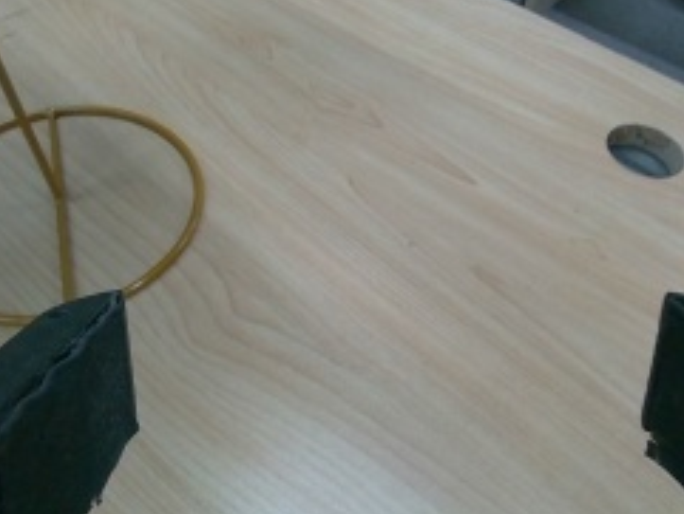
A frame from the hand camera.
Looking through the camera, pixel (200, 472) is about 255 millimeters away.
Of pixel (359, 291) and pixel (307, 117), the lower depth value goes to pixel (359, 291).
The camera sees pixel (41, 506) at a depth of 68 millimeters.
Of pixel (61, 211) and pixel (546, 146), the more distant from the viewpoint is pixel (546, 146).
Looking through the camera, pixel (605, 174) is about 379 millimeters away.
